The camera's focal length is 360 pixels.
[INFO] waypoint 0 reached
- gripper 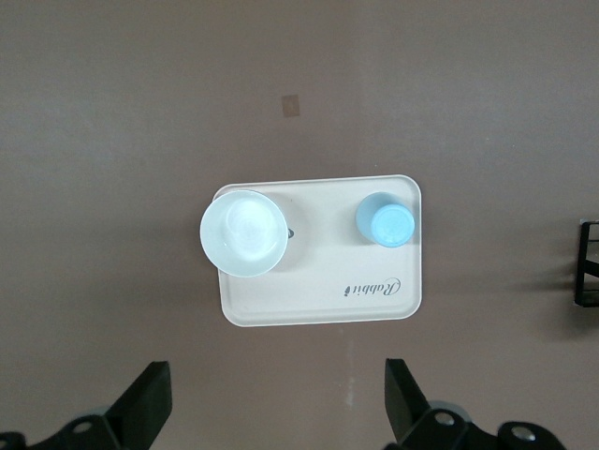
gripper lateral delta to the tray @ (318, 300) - right by 3cm
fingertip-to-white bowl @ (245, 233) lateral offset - left by 7cm
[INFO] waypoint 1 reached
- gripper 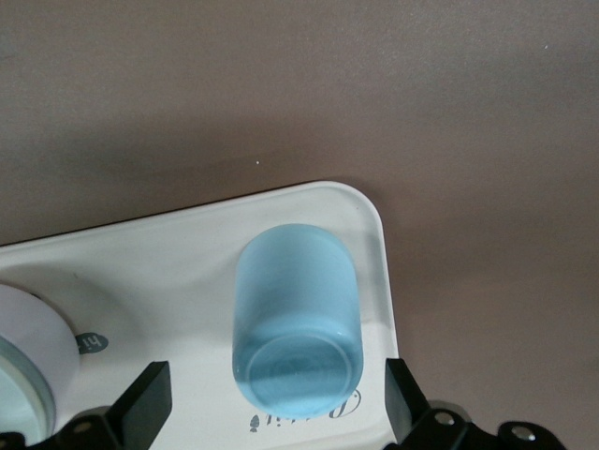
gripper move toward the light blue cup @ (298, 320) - right by 1cm, up by 3cm, back by 2cm
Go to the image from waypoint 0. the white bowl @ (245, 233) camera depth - 53cm
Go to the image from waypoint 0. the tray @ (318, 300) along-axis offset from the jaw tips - 39cm
